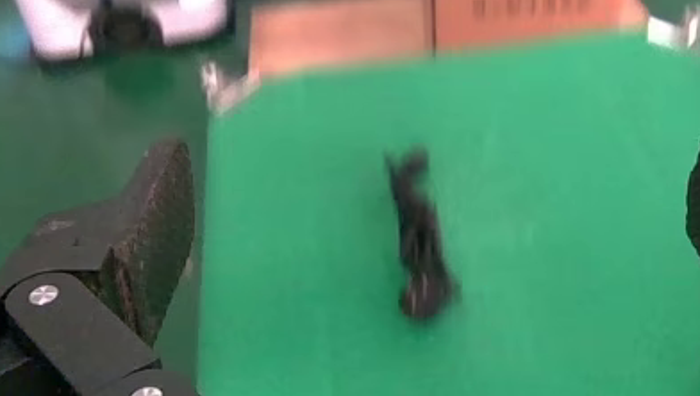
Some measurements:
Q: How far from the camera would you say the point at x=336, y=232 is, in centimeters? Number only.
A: 67.1
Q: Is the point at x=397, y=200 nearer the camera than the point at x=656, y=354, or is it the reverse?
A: point at x=656, y=354
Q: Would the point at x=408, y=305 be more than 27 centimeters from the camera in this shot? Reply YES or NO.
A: YES.
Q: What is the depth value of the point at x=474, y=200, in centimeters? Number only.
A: 68.0
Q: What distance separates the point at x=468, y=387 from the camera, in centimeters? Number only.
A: 55.8
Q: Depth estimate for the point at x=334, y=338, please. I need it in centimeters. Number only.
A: 60.2
